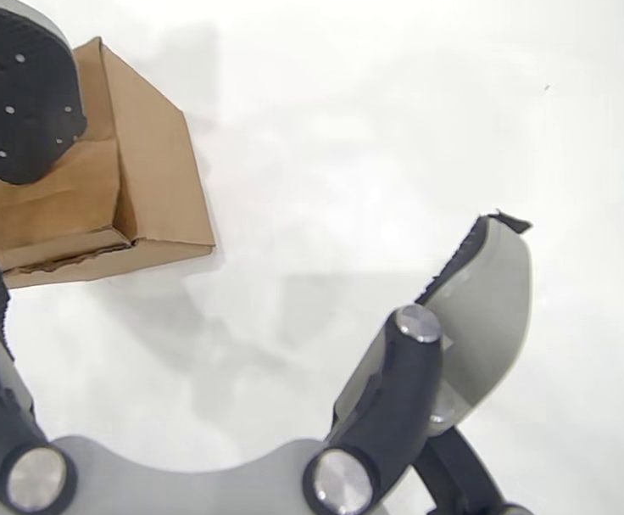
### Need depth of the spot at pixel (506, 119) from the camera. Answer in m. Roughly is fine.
approx. 0.20 meters

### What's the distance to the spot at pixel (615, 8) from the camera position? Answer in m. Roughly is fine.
approx. 0.19 meters

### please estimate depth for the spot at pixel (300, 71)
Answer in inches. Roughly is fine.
approx. 8 inches

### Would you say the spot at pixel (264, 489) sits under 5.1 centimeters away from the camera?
nope

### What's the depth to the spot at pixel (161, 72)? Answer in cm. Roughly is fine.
approx. 22 centimeters

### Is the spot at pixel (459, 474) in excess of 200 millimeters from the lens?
nope

